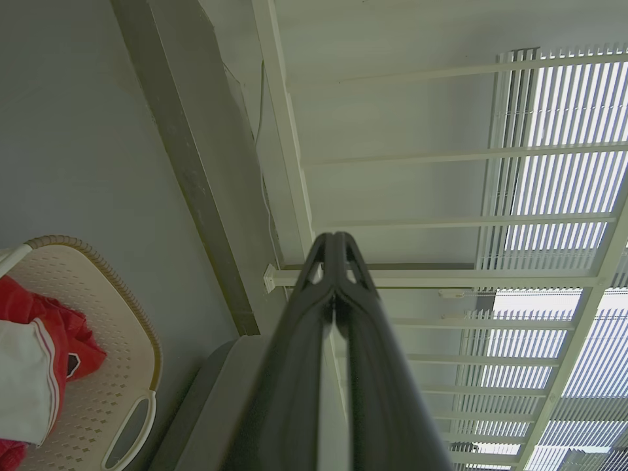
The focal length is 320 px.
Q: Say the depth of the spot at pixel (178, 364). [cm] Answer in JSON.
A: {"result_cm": 73.9}
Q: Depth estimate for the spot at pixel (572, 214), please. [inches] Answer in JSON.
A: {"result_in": 32.0}
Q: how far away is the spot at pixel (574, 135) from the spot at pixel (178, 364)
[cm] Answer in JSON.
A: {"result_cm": 112.2}
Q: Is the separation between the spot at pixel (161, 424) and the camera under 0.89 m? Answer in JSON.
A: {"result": true}
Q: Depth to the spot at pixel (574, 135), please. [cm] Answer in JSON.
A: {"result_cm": 77.6}
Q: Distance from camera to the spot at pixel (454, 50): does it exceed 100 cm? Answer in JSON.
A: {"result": false}
